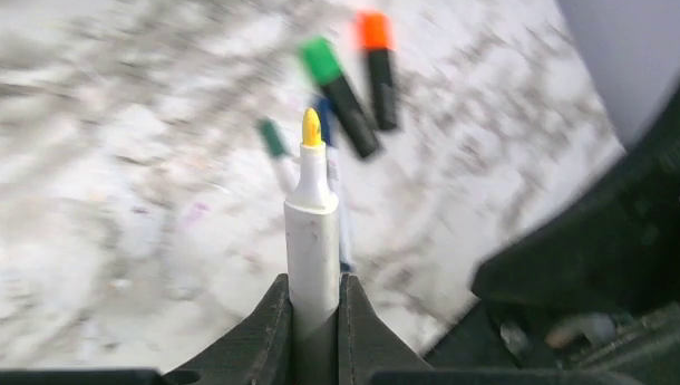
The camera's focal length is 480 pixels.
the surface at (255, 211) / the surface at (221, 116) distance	72 millimeters.
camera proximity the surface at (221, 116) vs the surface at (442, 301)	The surface at (221, 116).
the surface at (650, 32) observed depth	612 millimeters.
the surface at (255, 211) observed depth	349 millimeters.
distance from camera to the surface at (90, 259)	285 millimeters.
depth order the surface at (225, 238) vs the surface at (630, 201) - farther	The surface at (225, 238).
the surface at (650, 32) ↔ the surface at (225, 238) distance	593 millimeters.
